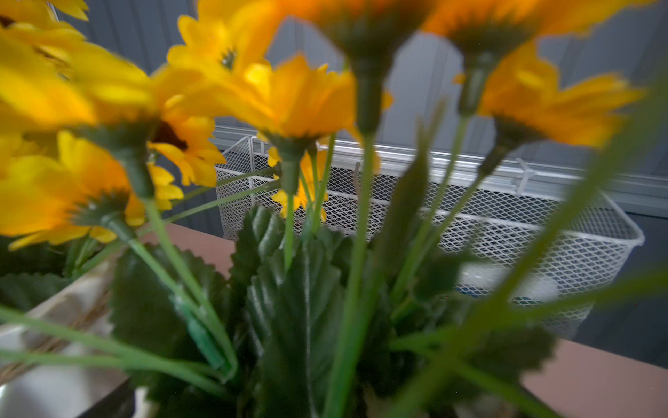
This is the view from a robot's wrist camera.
Measured from the camera, the farther of the spot at pixel <148, 48> and the spot at pixel <593, 54> is the spot at pixel <148, 48>.
The spot at pixel <148, 48> and the spot at pixel <483, 347> are 0.540 metres apart.
In this photo, of the spot at pixel <77, 167> and the spot at pixel <461, 348>, the one closer to the camera is the spot at pixel <461, 348>.
